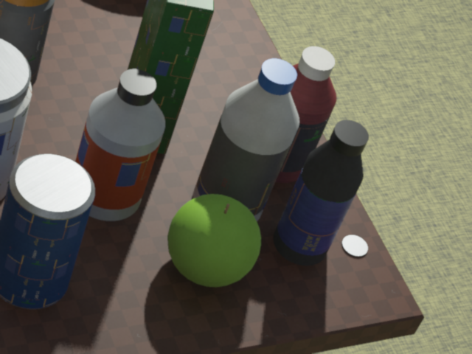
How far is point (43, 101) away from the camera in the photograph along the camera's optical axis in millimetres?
1324

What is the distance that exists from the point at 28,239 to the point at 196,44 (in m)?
0.239

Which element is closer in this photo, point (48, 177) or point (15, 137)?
point (48, 177)

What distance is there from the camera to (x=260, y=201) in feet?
4.147

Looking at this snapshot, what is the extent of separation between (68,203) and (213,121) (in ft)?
1.013

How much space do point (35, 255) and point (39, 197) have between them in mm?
53

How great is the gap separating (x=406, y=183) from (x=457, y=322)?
0.988 feet

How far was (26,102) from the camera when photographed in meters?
1.156

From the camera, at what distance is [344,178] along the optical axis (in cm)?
119.7

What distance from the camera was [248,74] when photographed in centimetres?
142.5

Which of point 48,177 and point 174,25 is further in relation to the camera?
point 174,25

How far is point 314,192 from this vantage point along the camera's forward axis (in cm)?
121.0

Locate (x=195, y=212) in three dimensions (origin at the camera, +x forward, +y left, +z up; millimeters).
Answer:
(1189, 33, -30)

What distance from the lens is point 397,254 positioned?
240.0 cm

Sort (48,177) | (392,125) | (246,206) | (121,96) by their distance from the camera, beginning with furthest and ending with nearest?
(392,125) → (246,206) → (121,96) → (48,177)

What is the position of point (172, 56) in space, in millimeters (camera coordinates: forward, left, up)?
(1230, 55, 103)

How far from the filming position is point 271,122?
3.915 feet
